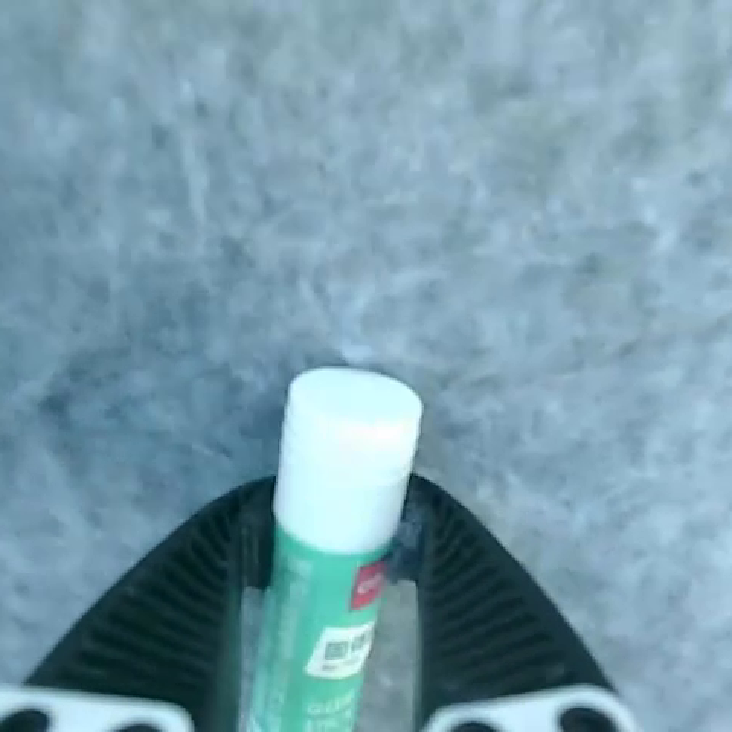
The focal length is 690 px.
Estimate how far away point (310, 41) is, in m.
0.09
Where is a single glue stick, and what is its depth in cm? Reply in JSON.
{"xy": [346, 435], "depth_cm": 9.5}
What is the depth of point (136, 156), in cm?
9.0
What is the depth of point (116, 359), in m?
0.10
